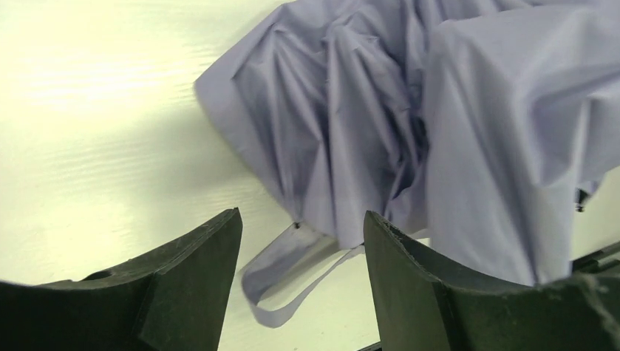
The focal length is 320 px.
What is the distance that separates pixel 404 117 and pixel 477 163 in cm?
7.6

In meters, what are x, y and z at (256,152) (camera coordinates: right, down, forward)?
(-0.041, -0.017, 0.246)

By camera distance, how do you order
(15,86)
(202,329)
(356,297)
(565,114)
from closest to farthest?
(202,329) < (565,114) < (15,86) < (356,297)

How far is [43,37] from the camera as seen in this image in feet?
0.627

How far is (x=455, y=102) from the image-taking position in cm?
14.5

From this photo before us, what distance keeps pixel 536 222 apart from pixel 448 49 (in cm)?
8.8

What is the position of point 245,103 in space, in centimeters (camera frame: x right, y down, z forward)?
(-4.7, -5.2, 23.3)

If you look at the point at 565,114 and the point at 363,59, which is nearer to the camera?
the point at 565,114

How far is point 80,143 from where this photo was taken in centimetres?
20.8

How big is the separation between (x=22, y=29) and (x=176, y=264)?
0.656ft

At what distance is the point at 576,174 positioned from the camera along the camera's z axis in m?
0.132

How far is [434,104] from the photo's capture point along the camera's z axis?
163 millimetres

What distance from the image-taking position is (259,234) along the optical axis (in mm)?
263

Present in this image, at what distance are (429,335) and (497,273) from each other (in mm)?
112

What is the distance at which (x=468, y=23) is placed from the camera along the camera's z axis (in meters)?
0.150

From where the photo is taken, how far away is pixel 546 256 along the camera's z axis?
0.473ft

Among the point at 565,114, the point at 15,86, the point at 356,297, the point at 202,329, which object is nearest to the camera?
the point at 202,329

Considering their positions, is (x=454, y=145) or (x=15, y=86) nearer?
(x=454, y=145)

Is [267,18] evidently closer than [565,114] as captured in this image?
No

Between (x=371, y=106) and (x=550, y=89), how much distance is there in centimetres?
9.8

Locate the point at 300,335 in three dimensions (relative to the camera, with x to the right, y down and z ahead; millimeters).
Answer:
(-9, 150, 297)

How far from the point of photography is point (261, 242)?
26.6 centimetres

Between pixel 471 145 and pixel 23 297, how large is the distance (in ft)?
0.508
